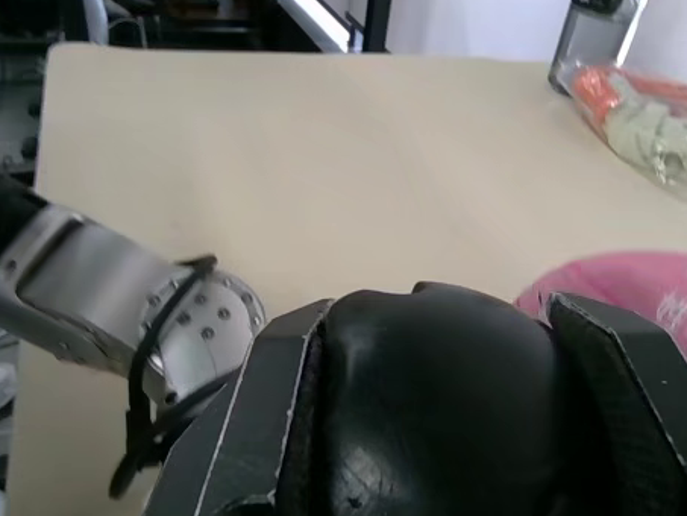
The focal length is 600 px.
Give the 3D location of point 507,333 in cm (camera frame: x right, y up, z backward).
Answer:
(2.2, -1.0, -7.9)

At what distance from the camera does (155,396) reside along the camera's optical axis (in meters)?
0.257

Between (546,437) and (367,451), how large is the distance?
0.069 feet

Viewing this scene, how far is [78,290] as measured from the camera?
26.6 centimetres

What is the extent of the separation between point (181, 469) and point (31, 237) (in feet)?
0.782

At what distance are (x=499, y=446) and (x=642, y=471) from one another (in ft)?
0.050

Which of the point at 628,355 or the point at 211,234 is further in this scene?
the point at 211,234

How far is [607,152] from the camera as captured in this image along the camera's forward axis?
665mm

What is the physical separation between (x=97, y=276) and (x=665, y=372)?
253 millimetres

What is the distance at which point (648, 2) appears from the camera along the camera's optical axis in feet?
2.802

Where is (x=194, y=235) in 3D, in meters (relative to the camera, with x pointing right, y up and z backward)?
(-0.112, 0.017, -0.463)

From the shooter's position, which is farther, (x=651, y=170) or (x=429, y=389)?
(x=651, y=170)

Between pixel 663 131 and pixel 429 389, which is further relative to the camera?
pixel 663 131

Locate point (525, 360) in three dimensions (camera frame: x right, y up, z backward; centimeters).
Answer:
(2.4, -1.3, -7.6)

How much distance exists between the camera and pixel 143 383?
258 mm

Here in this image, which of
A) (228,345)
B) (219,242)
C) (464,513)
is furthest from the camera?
(219,242)

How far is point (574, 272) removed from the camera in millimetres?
266

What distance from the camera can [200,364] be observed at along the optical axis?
0.252 meters

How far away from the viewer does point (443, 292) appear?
87mm

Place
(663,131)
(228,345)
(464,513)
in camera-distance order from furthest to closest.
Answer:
(663,131)
(228,345)
(464,513)

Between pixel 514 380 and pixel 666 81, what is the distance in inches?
31.00

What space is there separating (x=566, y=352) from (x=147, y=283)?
0.228 m

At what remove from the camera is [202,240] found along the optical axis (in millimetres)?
461
